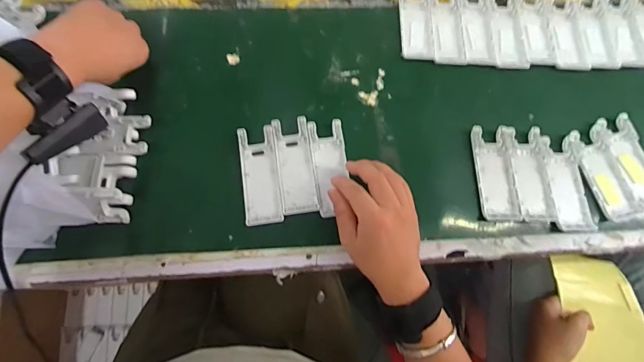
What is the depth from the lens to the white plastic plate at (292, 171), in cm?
41.3
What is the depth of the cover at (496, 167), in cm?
42.1
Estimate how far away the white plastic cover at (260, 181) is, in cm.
40.9
